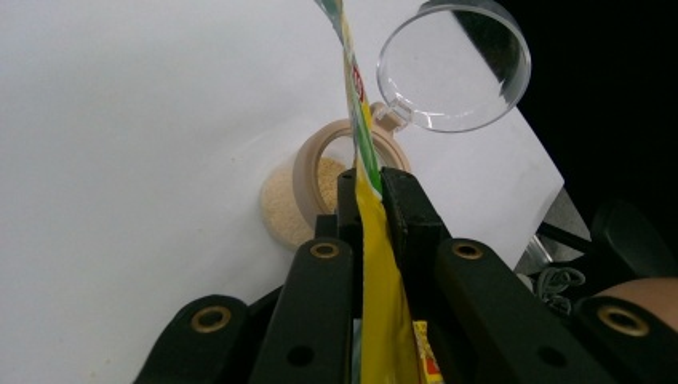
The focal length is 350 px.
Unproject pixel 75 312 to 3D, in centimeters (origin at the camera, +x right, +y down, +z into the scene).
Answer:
(-15.8, 7.2, 20.7)

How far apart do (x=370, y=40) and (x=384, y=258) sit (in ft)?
1.077

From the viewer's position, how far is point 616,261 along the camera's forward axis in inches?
14.78

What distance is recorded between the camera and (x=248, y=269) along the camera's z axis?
259 mm

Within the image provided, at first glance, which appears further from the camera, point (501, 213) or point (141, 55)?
point (501, 213)

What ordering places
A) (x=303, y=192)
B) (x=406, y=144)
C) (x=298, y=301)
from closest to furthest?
(x=298, y=301) < (x=303, y=192) < (x=406, y=144)

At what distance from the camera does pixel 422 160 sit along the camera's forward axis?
0.359 m

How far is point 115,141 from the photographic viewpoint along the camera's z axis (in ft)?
0.775

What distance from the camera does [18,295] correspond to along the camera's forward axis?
19.7 cm

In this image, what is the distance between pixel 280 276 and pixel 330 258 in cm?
20.8

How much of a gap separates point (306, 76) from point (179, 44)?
0.106 m

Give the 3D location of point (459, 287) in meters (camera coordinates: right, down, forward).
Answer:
(0.022, 0.017, 0.064)

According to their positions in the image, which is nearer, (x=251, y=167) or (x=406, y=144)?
(x=251, y=167)

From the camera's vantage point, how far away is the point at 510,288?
0.063 metres

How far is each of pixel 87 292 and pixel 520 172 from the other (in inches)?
17.49

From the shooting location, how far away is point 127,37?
0.253 m

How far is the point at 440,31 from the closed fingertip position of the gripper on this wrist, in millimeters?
119

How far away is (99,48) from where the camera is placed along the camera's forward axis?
243 millimetres

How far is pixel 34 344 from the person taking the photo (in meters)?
0.196

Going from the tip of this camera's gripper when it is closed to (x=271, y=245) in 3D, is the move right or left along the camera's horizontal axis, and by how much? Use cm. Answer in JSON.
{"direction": "left", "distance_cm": 6.3}

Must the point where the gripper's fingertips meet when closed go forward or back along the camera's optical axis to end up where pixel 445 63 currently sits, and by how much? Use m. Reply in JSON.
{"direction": "forward", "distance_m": 0.086}

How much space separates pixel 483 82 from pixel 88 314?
27.3 cm

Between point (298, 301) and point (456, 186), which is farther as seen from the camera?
point (456, 186)

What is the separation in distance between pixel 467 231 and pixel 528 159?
152mm

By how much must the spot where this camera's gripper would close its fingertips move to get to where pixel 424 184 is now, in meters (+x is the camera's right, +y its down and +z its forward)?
(0.077, -0.010, 0.243)

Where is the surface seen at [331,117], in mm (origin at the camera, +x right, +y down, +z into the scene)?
(-7, -69, 321)

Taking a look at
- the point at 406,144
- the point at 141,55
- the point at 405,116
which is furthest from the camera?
the point at 406,144
